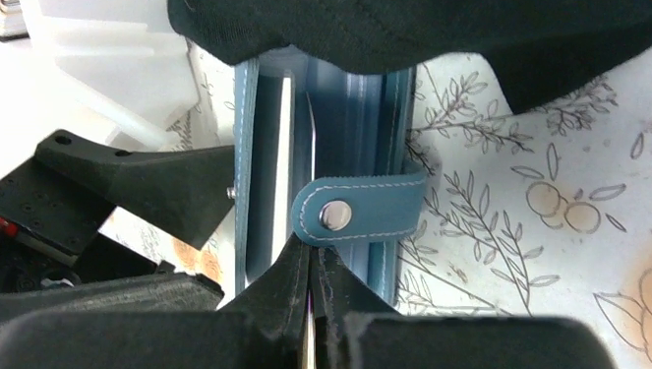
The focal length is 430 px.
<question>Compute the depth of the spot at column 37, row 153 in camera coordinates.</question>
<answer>Approximately 20.6 cm</answer>
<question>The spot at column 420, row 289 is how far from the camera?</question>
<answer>Approximately 15.5 cm</answer>
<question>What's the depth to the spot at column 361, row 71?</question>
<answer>Approximately 9.9 cm</answer>
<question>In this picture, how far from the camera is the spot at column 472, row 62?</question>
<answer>Approximately 12.5 cm</answer>
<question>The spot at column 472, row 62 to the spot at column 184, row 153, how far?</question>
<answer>Approximately 14.1 cm</answer>
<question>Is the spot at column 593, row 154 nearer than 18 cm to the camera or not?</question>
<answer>Yes</answer>
